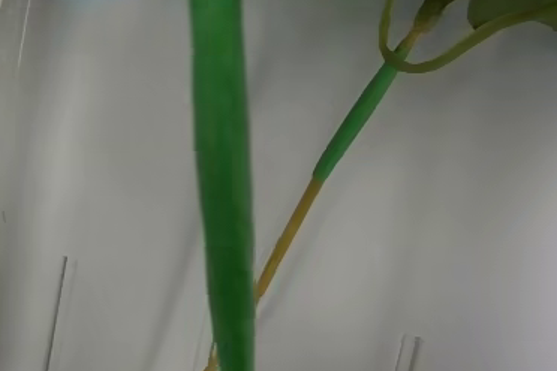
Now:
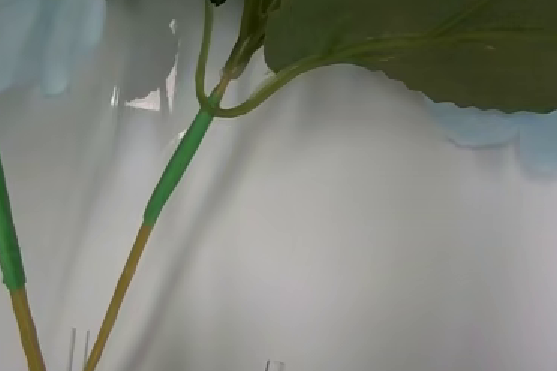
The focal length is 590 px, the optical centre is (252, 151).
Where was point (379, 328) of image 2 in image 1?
[523, 306]
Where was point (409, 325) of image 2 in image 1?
[554, 305]
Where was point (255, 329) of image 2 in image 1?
[393, 299]
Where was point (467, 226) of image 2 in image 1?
out of view
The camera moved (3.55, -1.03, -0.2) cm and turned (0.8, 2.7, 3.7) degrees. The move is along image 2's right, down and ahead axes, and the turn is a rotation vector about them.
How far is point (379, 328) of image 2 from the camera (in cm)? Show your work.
Same point in image 1: (523, 306)
Lens distortion: small
With the camera's turn undone = (523, 306) rotated by (-0.8, -2.7, -3.7) degrees = (500, 295)
Parallax in x = 500 - 379 = 121 px
Pixels from centre = 500 - 252 = 248 px
Depth = (focal length × move right - pixels from centre × move ahead) / parallax = (590 × 3.55 - 248 × (-0.2)) / 121 = (2094.5 - (-49.6)) / 121 = 2144.1 / 121 = 17.7 cm
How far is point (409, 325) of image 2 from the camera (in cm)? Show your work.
Same point in image 1: (554, 305)
Lens distortion: small
With the camera's turn undone = (554, 305) rotated by (-0.8, -2.7, -3.7) degrees = (530, 292)
Parallax in x = 530 - 409 = 121 px
Pixels from centre = 530 - 252 = 278 px
Depth = (focal length × move right - pixels from centre × move ahead) / parallax = (590 × 3.55 - 278 × (-0.2)) / 121 = (2094.5 - (-55.6)) / 121 = 2150.1 / 121 = 17.8 cm
